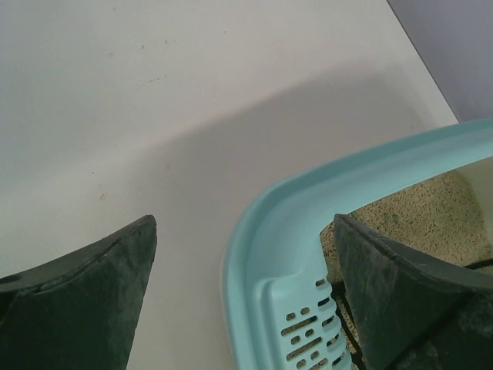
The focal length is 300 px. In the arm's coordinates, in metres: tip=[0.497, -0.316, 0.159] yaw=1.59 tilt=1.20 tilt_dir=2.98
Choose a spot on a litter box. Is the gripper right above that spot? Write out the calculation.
Litter box: at (280, 304)
Spot straight below the gripper: (181, 246)
Gap right in the picture ~ 0.042 m
Gap up in the picture ~ -0.044 m
Picture right, in the arm's axes = (cos(yaw), sin(yaw)) = (cos(1.59), sin(1.59)) = (-0.019, 1.000)
Picture up, in the arm's axes = (-sin(yaw), cos(yaw)) = (-1.000, -0.019)
Move = gap right * picture right + gap up * picture up = 0.042 * (-0.019, 1.000) + (-0.044) * (-1.000, -0.019) = (0.043, 0.043) m
Goal = tip + move = (0.497, -0.316) + (0.043, 0.043) = (0.540, -0.273) m
Distance to move = sqrt(0.043**2 + 0.043**2) = 0.061 m
Lined up (within 0.02 m)? 0.061 >= 0.02, so no
